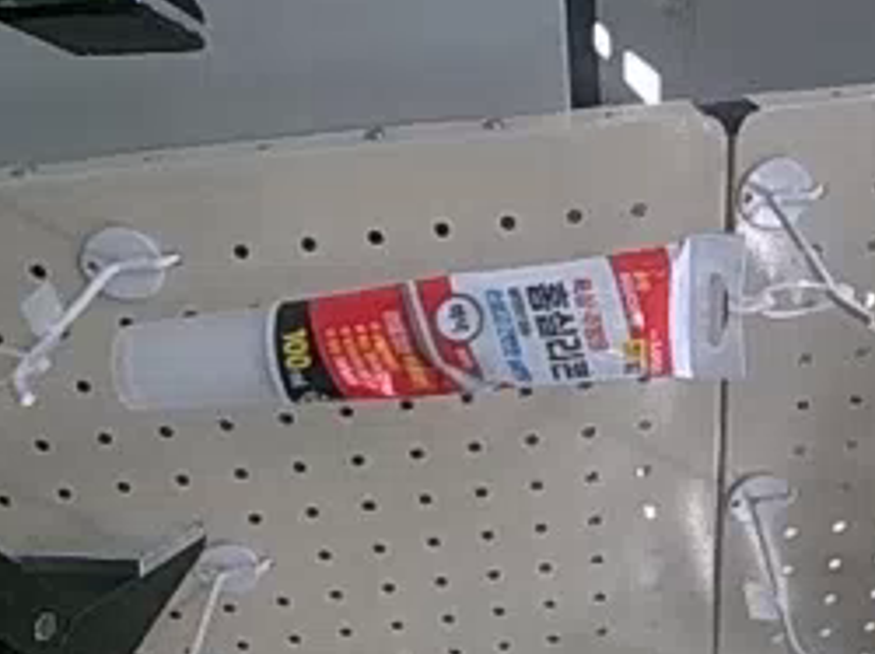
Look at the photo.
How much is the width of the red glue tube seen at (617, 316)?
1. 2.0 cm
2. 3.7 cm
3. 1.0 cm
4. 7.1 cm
2

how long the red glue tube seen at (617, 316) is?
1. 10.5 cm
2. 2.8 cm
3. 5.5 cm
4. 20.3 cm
4

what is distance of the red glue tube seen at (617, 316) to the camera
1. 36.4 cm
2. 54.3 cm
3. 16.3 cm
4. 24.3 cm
4

